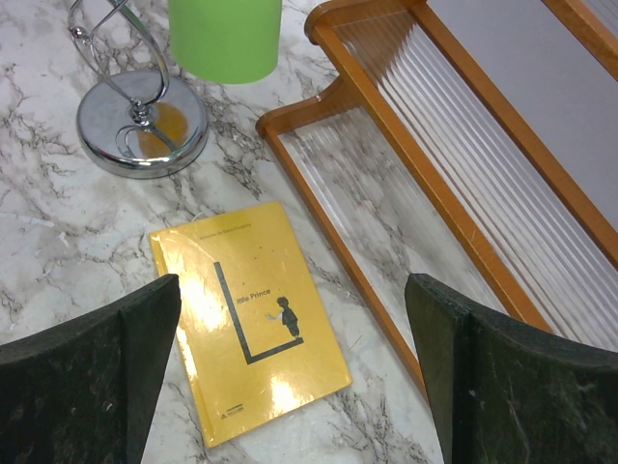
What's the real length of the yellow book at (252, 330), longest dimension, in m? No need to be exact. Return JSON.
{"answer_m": 0.21}
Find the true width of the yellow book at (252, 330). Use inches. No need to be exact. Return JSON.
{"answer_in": 6}
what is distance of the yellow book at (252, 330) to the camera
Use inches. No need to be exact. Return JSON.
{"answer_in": 15}
